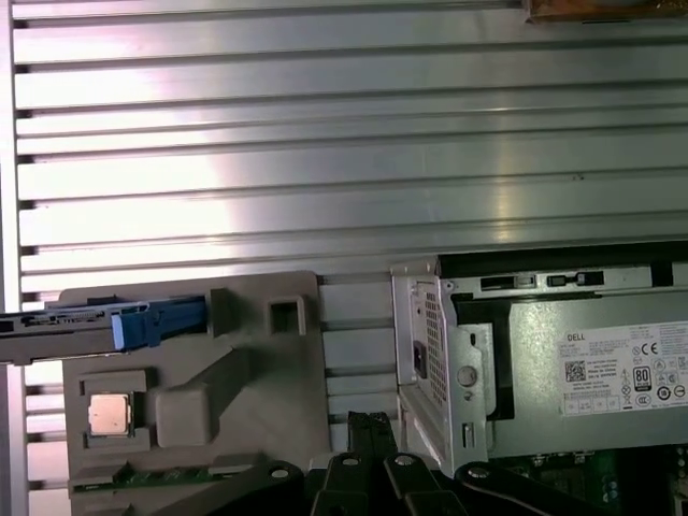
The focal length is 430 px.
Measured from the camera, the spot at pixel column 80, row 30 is 367 mm away.
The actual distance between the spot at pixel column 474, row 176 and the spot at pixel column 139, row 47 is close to 314 mm.
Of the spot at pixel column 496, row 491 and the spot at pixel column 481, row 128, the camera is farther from the spot at pixel column 481, row 128.
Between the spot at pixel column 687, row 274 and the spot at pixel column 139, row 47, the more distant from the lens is the spot at pixel column 139, row 47.
